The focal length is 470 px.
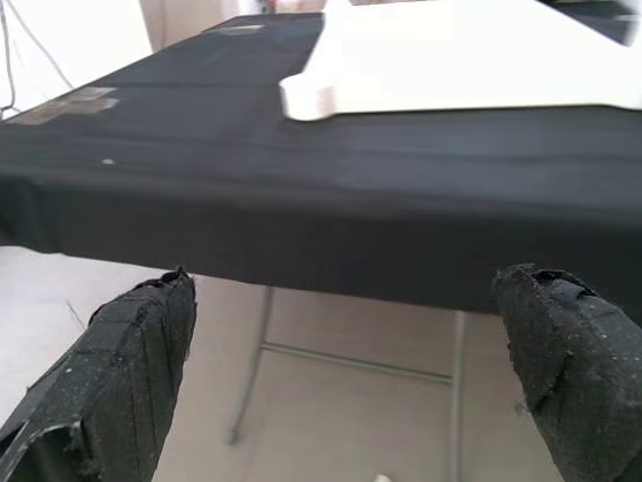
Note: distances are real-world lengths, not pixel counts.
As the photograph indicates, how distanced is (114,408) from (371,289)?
1.124 ft

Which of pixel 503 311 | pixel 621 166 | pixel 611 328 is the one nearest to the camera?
pixel 611 328

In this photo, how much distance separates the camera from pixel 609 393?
67mm

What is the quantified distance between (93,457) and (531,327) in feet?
0.250

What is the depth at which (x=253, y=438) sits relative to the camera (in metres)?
0.977

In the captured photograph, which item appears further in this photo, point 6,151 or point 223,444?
point 223,444

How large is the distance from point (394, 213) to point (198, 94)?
385 mm

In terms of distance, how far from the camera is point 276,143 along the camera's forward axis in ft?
1.535

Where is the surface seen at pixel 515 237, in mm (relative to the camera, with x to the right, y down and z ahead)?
(137, -3, 333)

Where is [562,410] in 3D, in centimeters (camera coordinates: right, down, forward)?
(4.0, 2.8, 7.9)

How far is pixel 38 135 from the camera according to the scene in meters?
0.536

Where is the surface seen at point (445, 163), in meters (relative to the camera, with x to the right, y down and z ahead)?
(0.108, -0.067, 0.406)

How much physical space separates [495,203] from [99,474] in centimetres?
33.5

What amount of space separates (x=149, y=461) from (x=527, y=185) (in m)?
0.355

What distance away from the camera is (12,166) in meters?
0.465

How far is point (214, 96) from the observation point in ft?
2.017

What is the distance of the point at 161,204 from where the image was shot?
41.7cm

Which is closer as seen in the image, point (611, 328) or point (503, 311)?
point (611, 328)

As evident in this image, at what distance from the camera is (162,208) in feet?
1.373

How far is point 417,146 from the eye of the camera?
1.436ft

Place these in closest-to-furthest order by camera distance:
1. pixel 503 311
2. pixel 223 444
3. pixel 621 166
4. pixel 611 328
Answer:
pixel 611 328
pixel 503 311
pixel 621 166
pixel 223 444

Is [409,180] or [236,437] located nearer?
[409,180]
